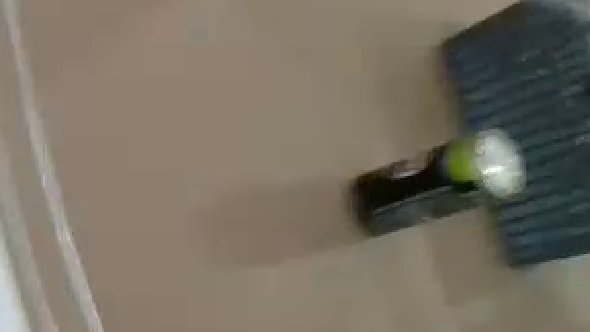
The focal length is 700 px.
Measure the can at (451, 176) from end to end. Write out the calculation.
Real size: about 15.2 cm
Edge pixels: (351, 205), (521, 157)
Apparent size = sqrt((521 - 351)^2 + (205 - 157)^2) = 177 px
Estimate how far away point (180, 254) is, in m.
0.450
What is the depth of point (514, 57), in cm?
73.7
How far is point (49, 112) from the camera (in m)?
0.391
